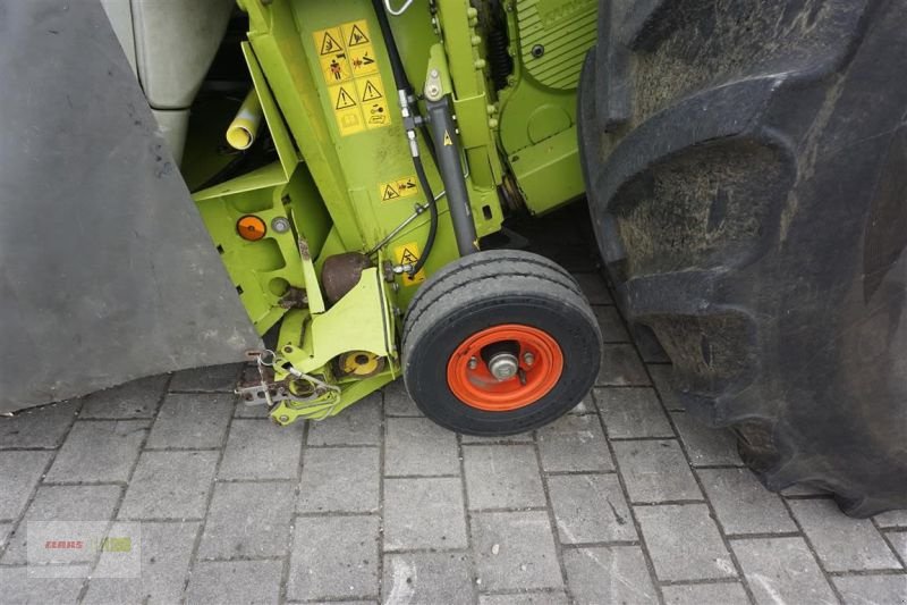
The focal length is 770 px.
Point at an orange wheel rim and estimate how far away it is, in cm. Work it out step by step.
Pixel: (511, 388)
Edges: (447, 381), (562, 355)
Size in pixels = sqrt((562 - 447)^2 + (381 - 355)^2) = 118 px
Actual size ≈ 25.1 cm
Depth = focal length * actual size / size in pixels = 770 * 25.1 / 118 = 163.8 cm
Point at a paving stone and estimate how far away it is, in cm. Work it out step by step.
Pixel: (840, 535)
Edges: (789, 503), (900, 568)
Size in pixels = sqrt((900 - 789)^2 + (568 - 503)^2) = 129 px
Actual size ≈ 26.5 cm
Depth = focal length * actual size / size in pixels = 770 * 26.5 / 129 = 158.2 cm
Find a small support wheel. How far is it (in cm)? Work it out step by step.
Pixel: (500, 343)
Edges: (405, 366), (595, 320)
Size in pixels = sqrt((595 - 405)^2 + (366 - 320)^2) = 195 px
Actual size ≈ 39.6 cm
Depth = focal length * actual size / size in pixels = 770 * 39.6 / 195 = 156.4 cm
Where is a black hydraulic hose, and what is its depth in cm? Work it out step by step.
Pixel: (431, 217)
Edges: (414, 276), (421, 158)
Size in pixels = sqrt((421 - 414)^2 + (276 - 158)^2) = 118 px
Actual size ≈ 24.9 cm
Depth = focal length * actual size / size in pixels = 770 * 24.9 / 118 = 162.5 cm
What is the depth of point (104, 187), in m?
1.351
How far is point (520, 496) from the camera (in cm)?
164.0
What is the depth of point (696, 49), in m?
1.159
